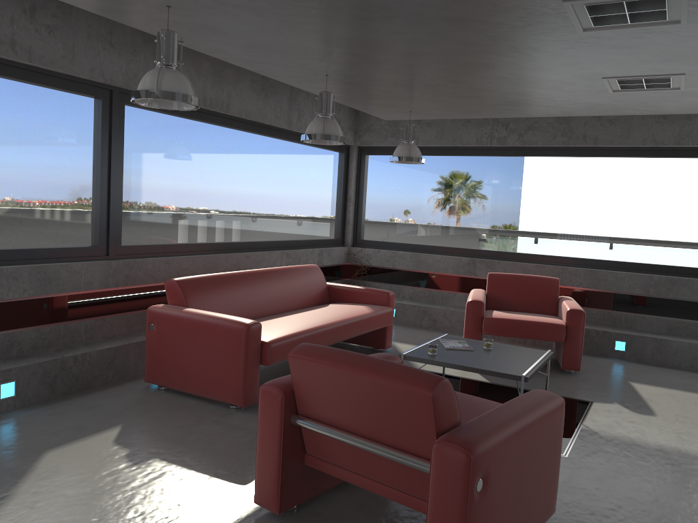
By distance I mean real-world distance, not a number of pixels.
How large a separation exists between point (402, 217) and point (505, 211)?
149 cm

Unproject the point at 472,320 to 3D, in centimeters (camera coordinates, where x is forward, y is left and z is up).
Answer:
(627, -128, -61)

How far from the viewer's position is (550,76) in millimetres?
4680

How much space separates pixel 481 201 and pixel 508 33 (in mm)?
4638

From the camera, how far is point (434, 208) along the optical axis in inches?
335

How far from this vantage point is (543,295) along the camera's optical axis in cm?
683

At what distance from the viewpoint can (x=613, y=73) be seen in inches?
176

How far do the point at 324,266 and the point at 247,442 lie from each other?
184 inches

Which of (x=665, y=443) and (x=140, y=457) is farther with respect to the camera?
(x=665, y=443)

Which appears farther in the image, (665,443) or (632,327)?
(632,327)

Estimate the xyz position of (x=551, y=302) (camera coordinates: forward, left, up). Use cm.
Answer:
(680, -228, -46)

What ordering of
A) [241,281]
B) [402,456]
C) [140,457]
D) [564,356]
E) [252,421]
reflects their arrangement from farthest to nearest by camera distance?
[564,356], [241,281], [252,421], [140,457], [402,456]

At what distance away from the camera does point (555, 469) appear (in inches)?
117

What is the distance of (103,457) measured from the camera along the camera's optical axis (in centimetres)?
354

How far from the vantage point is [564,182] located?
7.66m

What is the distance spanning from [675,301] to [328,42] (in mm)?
5219

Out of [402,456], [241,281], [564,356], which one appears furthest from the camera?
[564,356]

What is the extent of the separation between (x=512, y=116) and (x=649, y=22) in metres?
3.28

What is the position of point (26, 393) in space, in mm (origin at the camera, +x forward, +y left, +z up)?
(4297, 2295, -938)

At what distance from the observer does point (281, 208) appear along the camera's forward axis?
7629 mm

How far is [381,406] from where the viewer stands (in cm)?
256

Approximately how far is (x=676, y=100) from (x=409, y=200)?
3.98m

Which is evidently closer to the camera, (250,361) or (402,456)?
(402,456)
